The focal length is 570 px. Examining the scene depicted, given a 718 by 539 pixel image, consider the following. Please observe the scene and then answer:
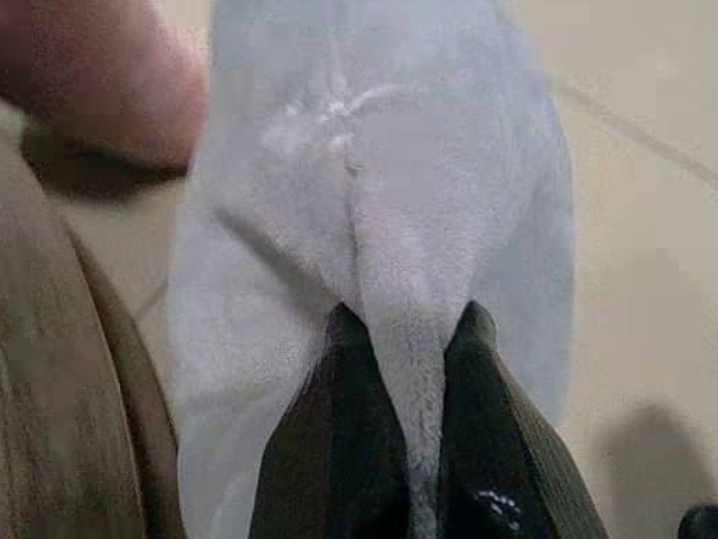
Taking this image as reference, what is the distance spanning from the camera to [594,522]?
0.205 ft

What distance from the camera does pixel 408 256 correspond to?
3.09 inches

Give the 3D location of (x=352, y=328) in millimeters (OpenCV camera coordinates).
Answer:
(-1, 8, 73)

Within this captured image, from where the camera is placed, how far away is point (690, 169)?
59.4 centimetres

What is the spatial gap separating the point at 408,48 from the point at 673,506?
1.820 feet

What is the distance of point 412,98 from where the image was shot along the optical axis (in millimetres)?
109

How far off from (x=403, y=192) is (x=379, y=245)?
0.014 m

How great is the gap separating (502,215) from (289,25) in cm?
6.7

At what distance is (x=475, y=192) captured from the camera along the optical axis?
0.095 m

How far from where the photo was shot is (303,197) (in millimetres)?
102

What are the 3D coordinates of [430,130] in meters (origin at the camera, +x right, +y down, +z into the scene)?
(0.013, -0.025, 0.103)

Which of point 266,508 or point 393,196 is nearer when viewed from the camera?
point 266,508

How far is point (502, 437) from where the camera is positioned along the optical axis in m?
0.062

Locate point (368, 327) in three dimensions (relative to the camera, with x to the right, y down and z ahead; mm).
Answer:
(1, 7, 72)

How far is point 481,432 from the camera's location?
0.063 metres

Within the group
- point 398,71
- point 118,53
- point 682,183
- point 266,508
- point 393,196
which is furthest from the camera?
point 682,183

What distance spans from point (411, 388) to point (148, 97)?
16.25 inches

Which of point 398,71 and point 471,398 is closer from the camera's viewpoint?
point 471,398

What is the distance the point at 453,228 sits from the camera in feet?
0.284

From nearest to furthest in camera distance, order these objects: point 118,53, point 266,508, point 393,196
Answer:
point 266,508 < point 393,196 < point 118,53

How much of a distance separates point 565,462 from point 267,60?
0.103 meters

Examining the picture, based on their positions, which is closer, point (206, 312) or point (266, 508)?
point (266, 508)

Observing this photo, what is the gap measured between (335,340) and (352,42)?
0.238 feet
